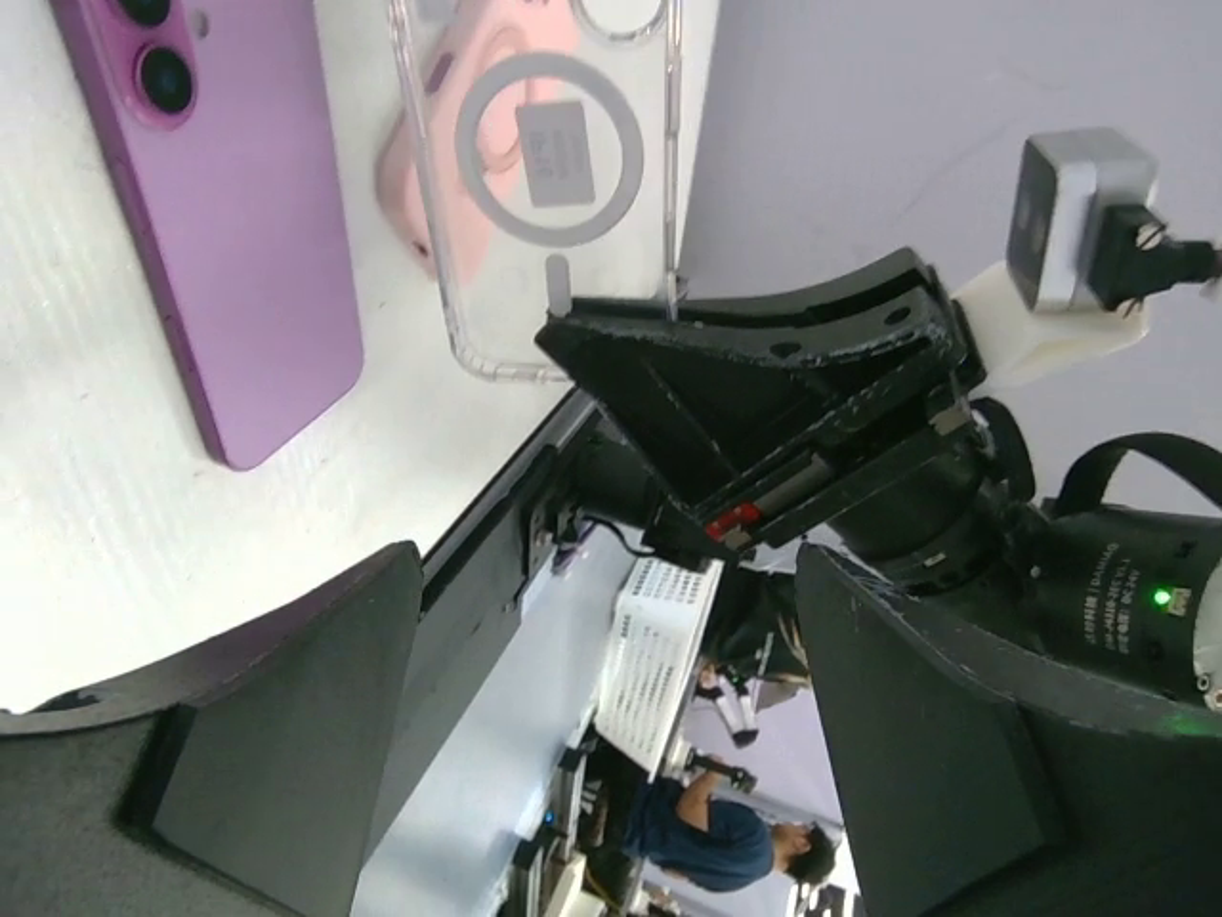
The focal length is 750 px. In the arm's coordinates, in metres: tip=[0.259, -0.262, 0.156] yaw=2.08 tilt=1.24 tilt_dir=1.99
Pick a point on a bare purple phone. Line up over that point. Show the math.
Bare purple phone: at (226, 176)
Where the gripper would land: (54, 387)
Error right in the image ≈ 0.067 m
Error up in the image ≈ 0.014 m
Image right, in the arm's axes = (cos(yaw), sin(yaw)) = (cos(2.08), sin(2.08)) = (-0.487, 0.873)
Image up, in the arm's axes = (-sin(yaw), cos(yaw)) = (-0.873, -0.487)
Move = error right · image right + error up · image up = 0.067 · (-0.487, 0.873) + 0.014 · (-0.873, -0.487) = (-0.045, 0.052) m
Target = tip + move = (0.259, -0.262) + (-0.045, 0.052) = (0.214, -0.210) m
Distance to move = √((-0.045)² + 0.052²) = 0.069 m
Lined up before moving (within 0.02 m)? 0.069 ≥ 0.02, so no
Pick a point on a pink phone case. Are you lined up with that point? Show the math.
Pink phone case: at (489, 29)
Where the gripper would land: (54, 387)
Error right in the image ≈ 0.114 m
Error up in the image ≈ 0.040 m
Image right, in the arm's axes = (cos(yaw), sin(yaw)) = (cos(2.08), sin(2.08)) = (-0.487, 0.873)
Image up, in the arm's axes = (-sin(yaw), cos(yaw)) = (-0.873, -0.487)
Move = error right · image right + error up · image up = 0.114 · (-0.487, 0.873) + 0.040 · (-0.873, -0.487) = (-0.090, 0.080) m
Target = tip + move = (0.259, -0.262) + (-0.090, 0.080) = (0.169, -0.182) m
Distance to move = √((-0.090)² + 0.080²) = 0.120 m
Lined up (within 0.02 m)? 0.120 ≥ 0.02, so no
